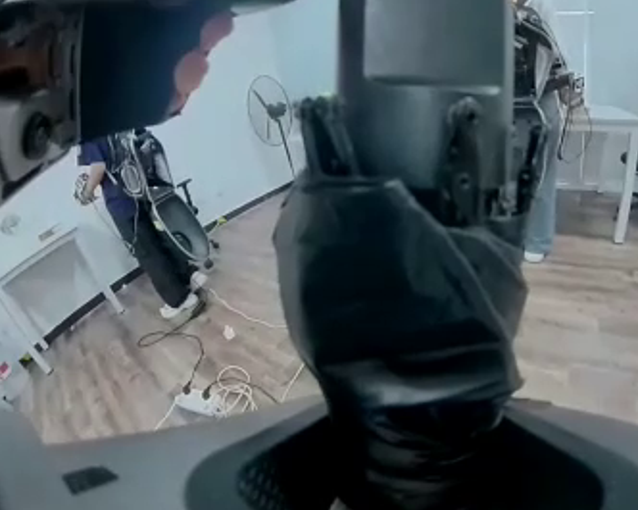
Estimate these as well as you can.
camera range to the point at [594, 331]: 83.8 cm
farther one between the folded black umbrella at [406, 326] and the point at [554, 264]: The point at [554, 264]
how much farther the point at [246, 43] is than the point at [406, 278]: 305.0 cm
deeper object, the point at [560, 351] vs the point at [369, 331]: The point at [560, 351]
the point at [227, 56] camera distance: 304.6 cm
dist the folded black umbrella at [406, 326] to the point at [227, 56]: 389.8 cm
